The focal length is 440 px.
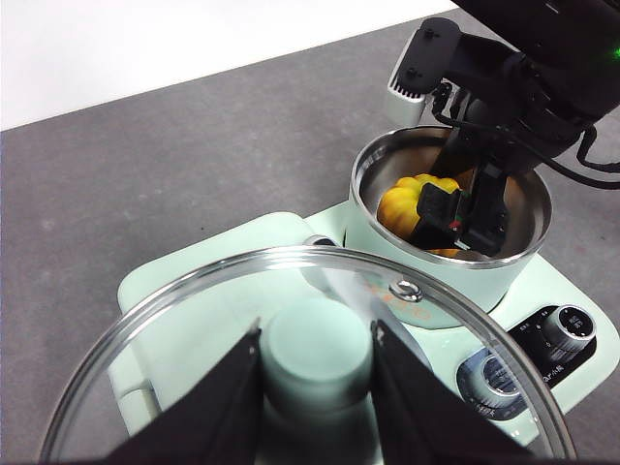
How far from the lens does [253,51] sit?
71.1cm

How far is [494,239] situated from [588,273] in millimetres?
247

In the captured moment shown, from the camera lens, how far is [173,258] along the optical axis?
0.36 meters

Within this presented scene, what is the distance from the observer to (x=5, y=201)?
500mm

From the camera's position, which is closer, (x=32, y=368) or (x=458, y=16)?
(x=32, y=368)

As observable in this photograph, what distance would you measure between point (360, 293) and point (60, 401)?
4.73 inches

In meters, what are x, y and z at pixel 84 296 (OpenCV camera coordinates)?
(-0.225, 0.062, 0.427)

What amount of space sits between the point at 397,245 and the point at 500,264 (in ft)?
0.23

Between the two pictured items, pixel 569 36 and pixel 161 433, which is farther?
pixel 569 36

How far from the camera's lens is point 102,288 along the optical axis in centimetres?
43.5

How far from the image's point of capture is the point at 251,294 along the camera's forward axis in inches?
7.67

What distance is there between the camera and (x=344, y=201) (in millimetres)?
533

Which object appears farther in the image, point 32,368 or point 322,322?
point 32,368

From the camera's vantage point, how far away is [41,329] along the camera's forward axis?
0.40 metres

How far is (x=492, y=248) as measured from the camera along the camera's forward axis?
0.31 metres

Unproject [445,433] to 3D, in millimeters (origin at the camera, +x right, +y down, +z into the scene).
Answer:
(21, 32, 71)

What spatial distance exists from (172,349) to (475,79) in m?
0.24

